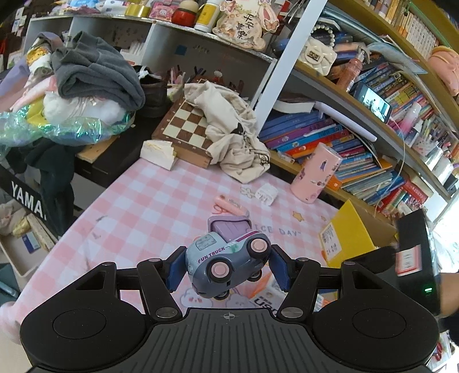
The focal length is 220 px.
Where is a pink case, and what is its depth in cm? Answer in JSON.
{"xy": [318, 170], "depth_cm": 52.9}
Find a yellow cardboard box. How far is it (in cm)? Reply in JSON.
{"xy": [352, 233], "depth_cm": 37.0}
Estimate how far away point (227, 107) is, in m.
0.45
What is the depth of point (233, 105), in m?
0.53
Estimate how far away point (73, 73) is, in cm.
22.9
